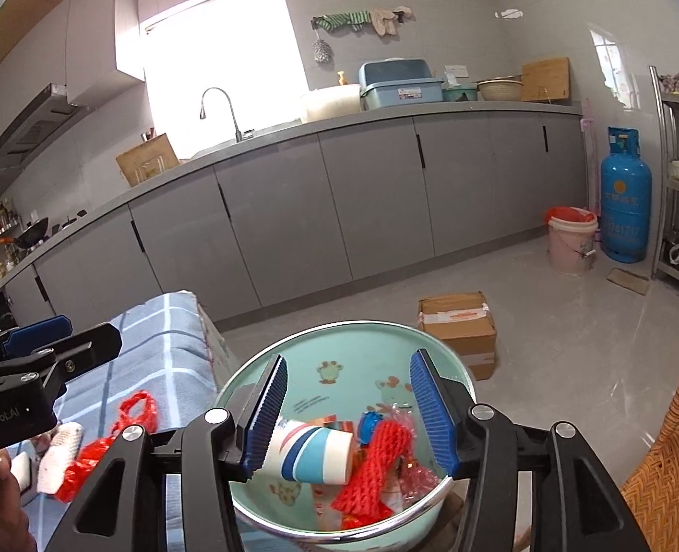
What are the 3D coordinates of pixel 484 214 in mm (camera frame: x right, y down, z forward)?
(706, -306, 1301)

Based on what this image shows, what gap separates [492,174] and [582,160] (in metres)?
0.814

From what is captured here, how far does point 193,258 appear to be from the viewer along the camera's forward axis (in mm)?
1140

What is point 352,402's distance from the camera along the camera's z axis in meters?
0.327

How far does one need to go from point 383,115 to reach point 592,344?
3.727 feet

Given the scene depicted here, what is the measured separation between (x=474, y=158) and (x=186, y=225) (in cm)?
128.2

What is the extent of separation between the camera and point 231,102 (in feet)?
4.149

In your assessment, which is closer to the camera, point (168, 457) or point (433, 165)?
point (168, 457)

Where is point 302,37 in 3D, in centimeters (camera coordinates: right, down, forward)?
(-22.4, -138.5, 129.6)

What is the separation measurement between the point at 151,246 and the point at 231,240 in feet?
1.222

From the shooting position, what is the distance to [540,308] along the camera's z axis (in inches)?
36.61

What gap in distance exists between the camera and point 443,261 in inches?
53.79

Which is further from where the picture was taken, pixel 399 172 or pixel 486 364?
pixel 399 172

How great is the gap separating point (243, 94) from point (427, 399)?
1.767m

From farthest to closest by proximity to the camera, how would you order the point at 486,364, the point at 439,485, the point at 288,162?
the point at 288,162, the point at 486,364, the point at 439,485

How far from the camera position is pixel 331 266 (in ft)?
4.173

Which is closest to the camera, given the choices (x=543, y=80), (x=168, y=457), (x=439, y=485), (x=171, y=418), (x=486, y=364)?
(x=168, y=457)

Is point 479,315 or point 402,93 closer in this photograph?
point 479,315

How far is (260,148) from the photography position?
1.029 meters

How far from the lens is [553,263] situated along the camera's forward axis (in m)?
1.117

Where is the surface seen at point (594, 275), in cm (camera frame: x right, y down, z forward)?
(114.6, -1.2, 96.8)

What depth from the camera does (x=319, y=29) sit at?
4.215 ft

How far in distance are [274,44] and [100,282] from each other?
157.3 cm
